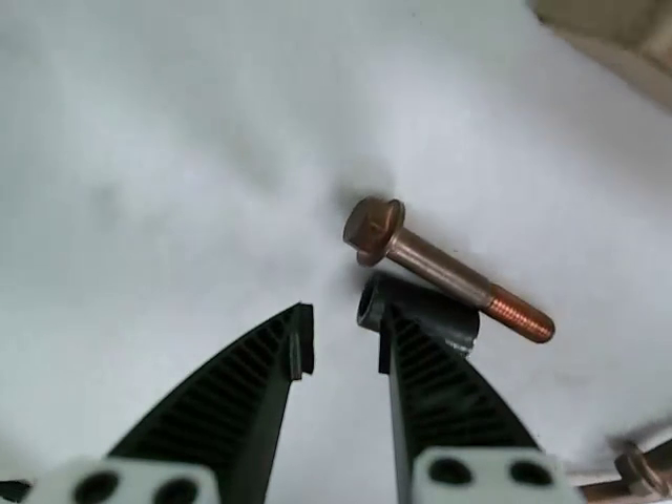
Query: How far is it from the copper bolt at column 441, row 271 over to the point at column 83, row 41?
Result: 11.7 centimeters
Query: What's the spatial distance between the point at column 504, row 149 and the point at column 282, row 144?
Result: 6.2 centimeters
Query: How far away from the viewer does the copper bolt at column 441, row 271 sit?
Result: 13.9 centimeters
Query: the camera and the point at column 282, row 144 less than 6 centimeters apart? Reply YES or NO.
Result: NO
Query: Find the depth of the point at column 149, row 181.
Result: 14.5 centimeters
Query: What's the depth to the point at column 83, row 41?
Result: 12.7 centimeters
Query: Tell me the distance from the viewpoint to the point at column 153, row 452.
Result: 8.1 centimeters
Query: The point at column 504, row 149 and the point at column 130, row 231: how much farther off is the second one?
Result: 2.3 centimeters
